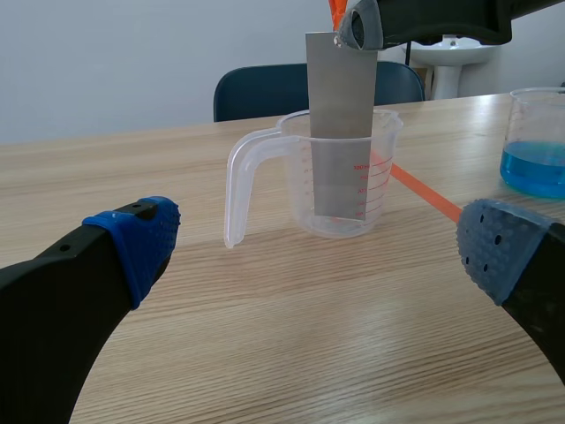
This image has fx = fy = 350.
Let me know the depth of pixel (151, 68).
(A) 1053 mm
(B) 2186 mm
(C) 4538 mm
A
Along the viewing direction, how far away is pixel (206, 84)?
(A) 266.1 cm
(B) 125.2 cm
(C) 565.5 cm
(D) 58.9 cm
B
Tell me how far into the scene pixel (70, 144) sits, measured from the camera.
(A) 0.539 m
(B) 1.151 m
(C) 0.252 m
A
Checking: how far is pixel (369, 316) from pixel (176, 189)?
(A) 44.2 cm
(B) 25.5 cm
B
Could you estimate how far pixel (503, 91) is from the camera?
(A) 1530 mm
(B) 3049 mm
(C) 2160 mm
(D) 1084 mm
C
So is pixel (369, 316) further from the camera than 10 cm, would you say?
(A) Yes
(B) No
A
